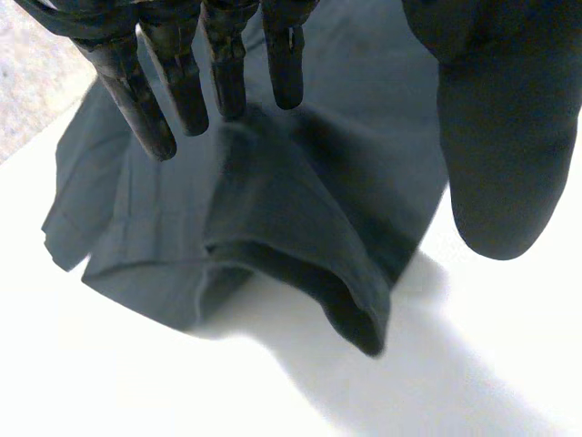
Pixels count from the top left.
the surface at (x=41, y=76) camera distance:
63.4 centimeters
the surface at (x=39, y=91) distance from lens:
64.1 centimeters
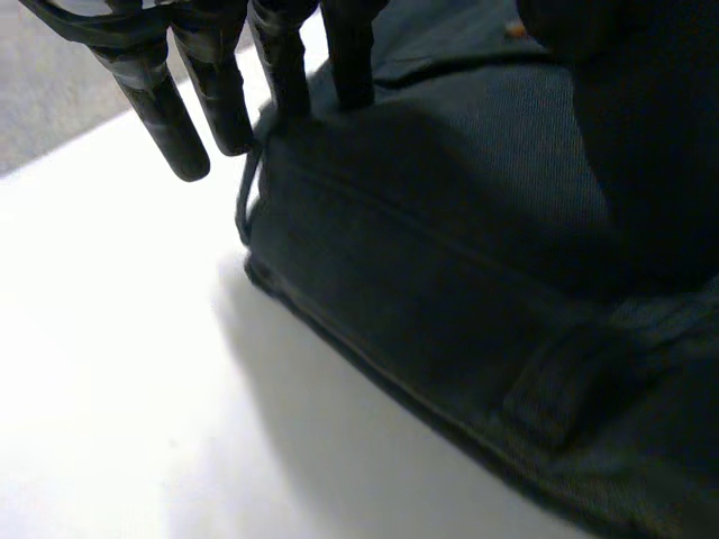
the surface at (x=71, y=128) camera distance:
56.5 centimeters
the surface at (x=20, y=308) distance from lens:
32.8 centimeters
